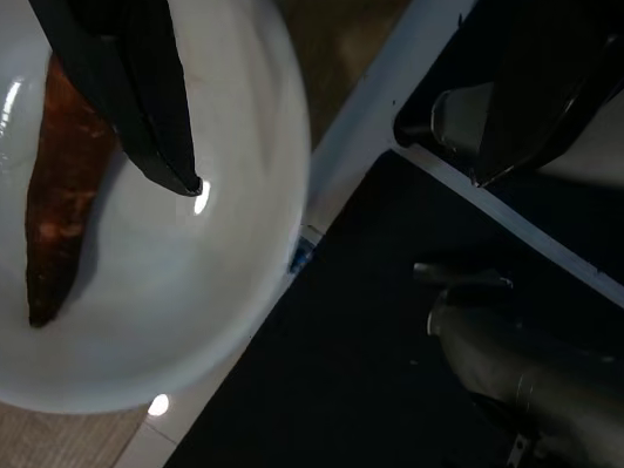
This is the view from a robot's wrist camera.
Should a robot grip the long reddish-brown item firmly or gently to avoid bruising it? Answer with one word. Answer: Gently
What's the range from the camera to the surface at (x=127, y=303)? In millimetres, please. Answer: 177 mm
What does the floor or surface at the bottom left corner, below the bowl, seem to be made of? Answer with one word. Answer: Wood
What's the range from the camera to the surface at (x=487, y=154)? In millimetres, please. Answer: 101 mm
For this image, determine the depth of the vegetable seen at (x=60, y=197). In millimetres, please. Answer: 162 mm
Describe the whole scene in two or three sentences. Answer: A shiny white bowl on the left holds a long, reddish-brown, tapered item that looks like a root vegetable. Two dark, pointed gripper fingers reach in from the top, one over the bowl and one to its right. On the right are black surfaces split by a pale strip, with some dull grey rounded objects on or near them, and the lighting is dim.
